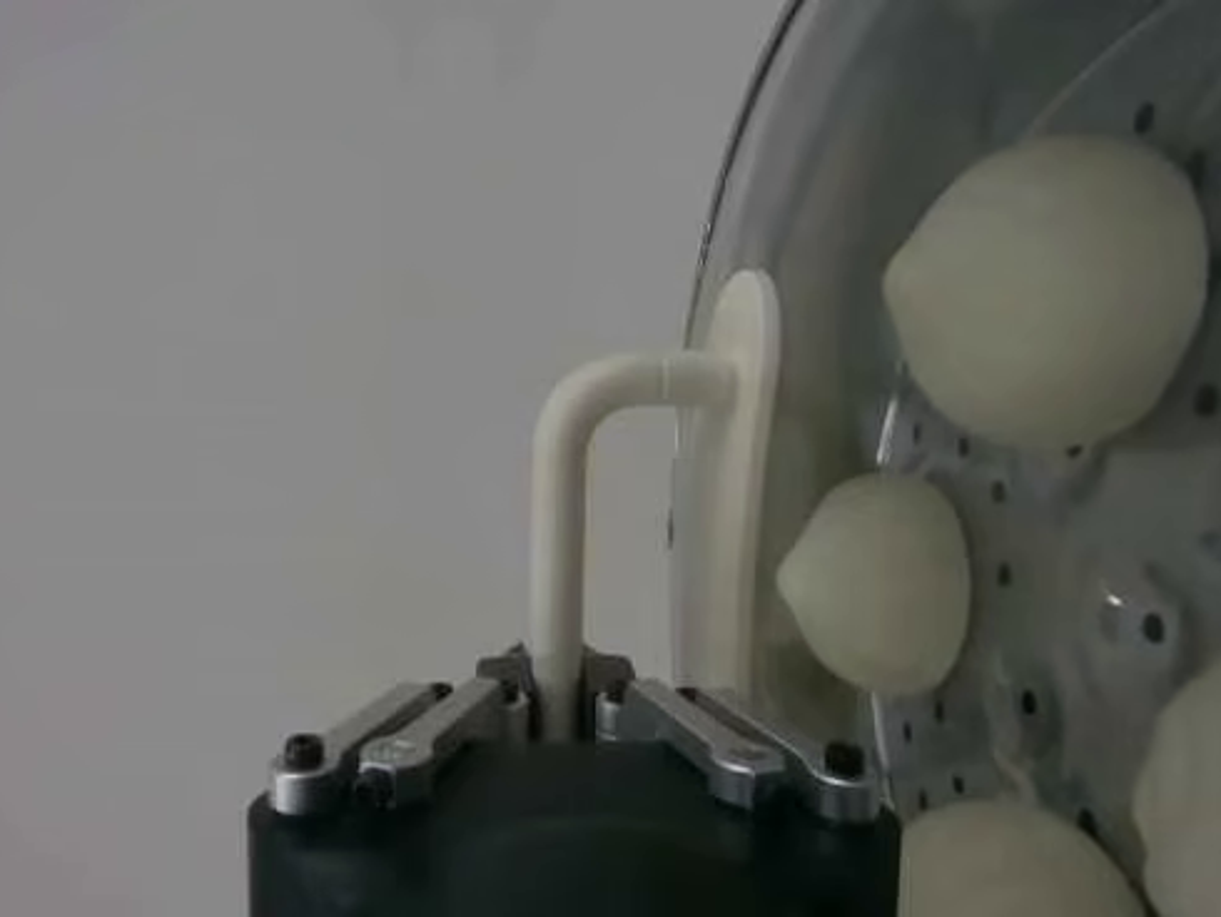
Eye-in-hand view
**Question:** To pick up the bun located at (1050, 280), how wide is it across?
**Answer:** 6.3 centimetres

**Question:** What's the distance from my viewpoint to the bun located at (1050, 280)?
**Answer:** 17.3 centimetres

